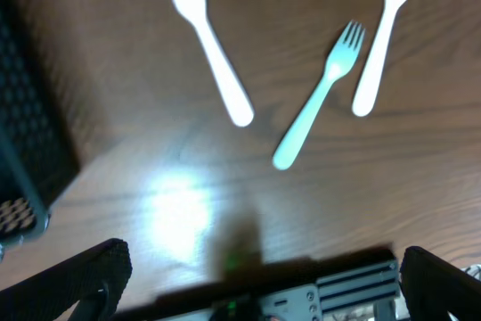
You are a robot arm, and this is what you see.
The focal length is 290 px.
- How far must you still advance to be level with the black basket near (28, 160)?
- About 4.6 in
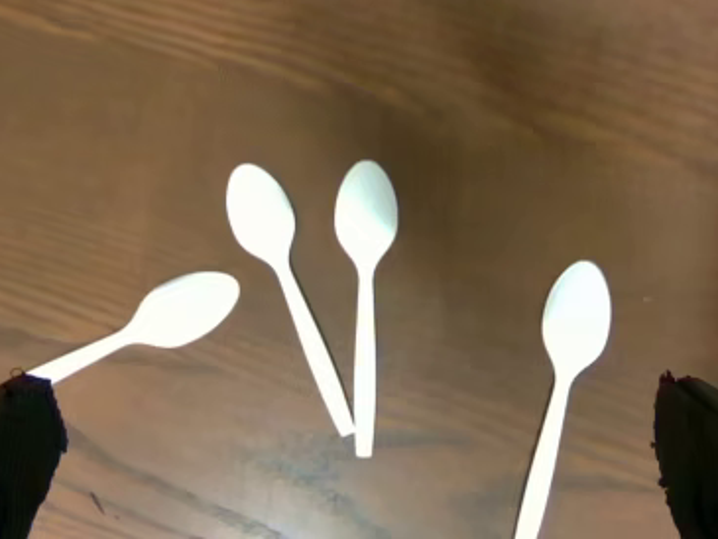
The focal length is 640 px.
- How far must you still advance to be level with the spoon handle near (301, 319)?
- About 8.9 in
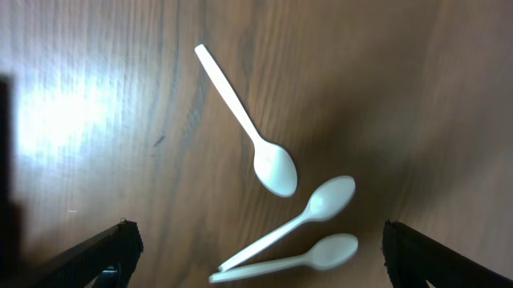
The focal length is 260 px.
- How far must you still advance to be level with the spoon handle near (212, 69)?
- About 6.6 in
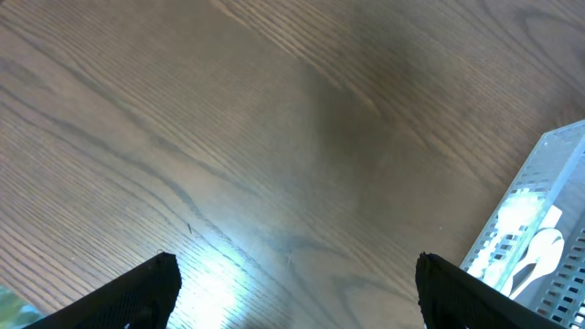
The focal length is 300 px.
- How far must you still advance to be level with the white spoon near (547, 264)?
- About 8.3 in
